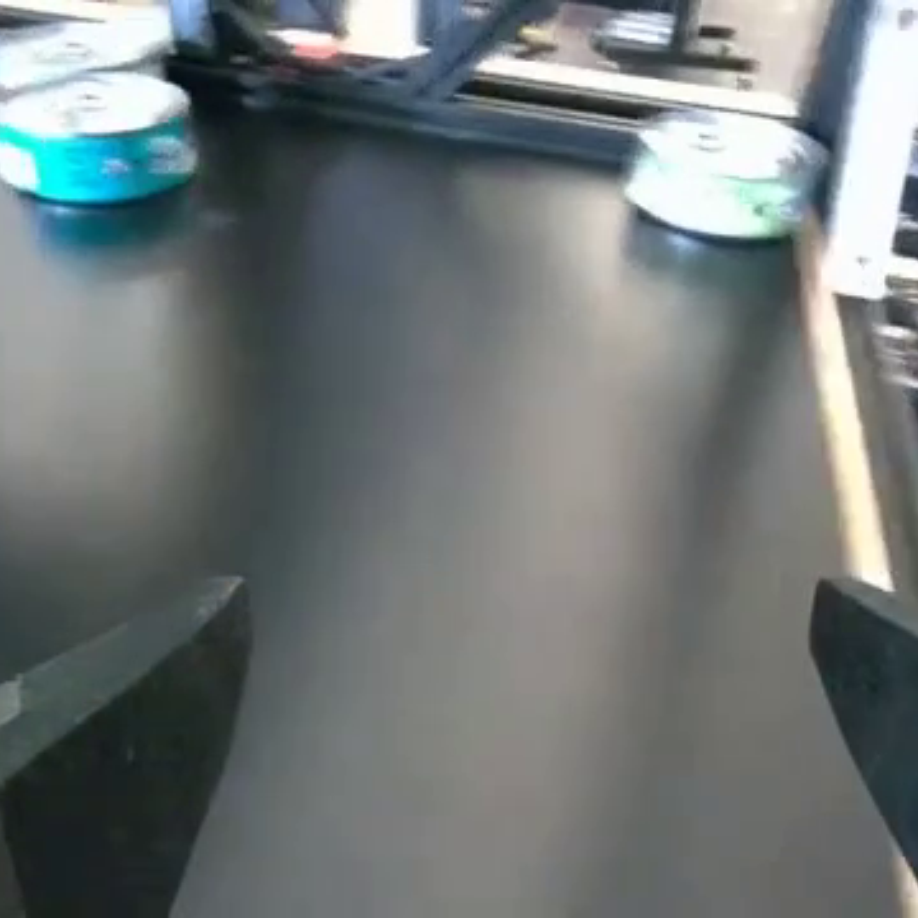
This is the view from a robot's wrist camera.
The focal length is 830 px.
[request] Ignore everything else; how wide is the silver-lidded can at (722, 177)?
A: 3in
B: 5in
[reply] A: 3in
[request] What distance separates the skipjack tuna can at (87, 136) from the camera?
A: 9in
B: 14in
C: 22in
[reply] B: 14in
[request] How far into the scene is the silver-lidded can at (722, 177), counting from the camera?
A: 8in
B: 56in
C: 15in
D: 29in
[reply] C: 15in
